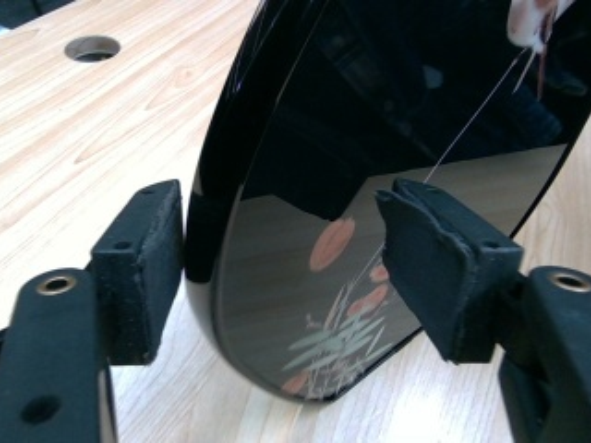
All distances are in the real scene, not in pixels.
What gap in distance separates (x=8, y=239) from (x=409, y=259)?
22.7 centimetres

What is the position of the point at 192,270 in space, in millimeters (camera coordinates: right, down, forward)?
(-25, 12, 95)

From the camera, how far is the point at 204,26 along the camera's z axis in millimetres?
406

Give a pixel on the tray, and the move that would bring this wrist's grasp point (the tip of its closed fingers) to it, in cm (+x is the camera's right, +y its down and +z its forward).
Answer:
(385, 185), offset (2.9, -0.5, 0.1)

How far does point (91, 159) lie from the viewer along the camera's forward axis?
265 millimetres

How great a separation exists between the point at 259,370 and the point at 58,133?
0.25 meters

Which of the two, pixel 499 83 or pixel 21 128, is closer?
pixel 499 83

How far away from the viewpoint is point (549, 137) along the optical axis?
162mm

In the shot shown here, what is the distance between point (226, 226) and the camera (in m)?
0.09

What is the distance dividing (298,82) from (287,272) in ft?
0.16

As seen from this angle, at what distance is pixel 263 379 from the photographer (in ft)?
0.43

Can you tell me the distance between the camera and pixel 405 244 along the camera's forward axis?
0.317 feet

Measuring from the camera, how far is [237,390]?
0.19 m

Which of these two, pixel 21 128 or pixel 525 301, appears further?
pixel 21 128

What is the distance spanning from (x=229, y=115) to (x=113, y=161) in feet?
0.72

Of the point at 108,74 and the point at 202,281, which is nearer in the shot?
the point at 202,281

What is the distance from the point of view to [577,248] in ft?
0.92

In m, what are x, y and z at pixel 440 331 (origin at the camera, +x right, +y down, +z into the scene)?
(0.029, 0.023, 0.085)
